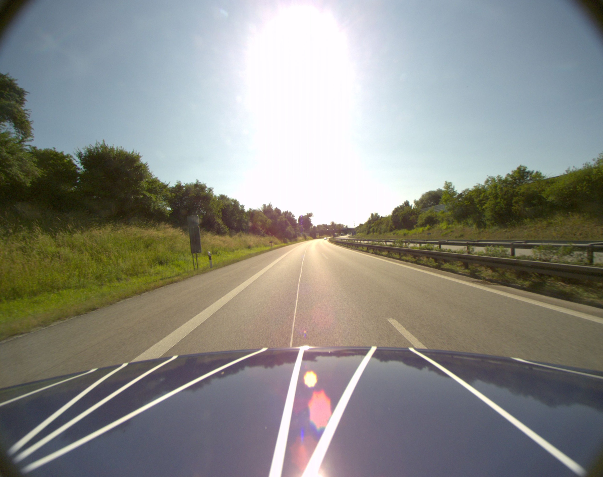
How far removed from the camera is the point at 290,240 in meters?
77.9

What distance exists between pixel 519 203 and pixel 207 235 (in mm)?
37097

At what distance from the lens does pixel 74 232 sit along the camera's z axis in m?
11.4

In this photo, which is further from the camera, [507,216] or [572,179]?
[507,216]

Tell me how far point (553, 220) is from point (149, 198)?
37625 mm

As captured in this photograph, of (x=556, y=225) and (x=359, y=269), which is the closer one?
(x=359, y=269)

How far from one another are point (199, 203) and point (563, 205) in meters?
38.9

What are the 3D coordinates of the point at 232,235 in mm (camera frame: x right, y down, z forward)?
(-10679, -753, 31967)

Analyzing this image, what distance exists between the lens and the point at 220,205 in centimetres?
2828

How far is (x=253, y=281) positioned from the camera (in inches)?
332

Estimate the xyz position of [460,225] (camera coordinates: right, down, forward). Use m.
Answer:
(26.29, -2.54, 35.36)

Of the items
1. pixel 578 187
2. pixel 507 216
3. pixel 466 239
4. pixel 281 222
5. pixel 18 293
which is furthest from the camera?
pixel 281 222

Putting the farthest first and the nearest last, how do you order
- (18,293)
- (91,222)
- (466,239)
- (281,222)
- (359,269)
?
(281,222), (466,239), (91,222), (359,269), (18,293)

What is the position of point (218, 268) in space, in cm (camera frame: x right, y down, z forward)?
(-487, 163, 1231)

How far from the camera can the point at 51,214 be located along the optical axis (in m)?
11.6

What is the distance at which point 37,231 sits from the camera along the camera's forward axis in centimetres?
986

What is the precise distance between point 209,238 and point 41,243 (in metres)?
14.3

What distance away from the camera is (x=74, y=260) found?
9.06m

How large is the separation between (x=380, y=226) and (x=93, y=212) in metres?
74.1

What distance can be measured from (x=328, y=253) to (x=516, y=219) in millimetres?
23038

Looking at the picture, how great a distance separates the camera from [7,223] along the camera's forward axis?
9428mm

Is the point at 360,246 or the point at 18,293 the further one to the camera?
the point at 360,246

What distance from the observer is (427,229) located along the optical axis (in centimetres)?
4412
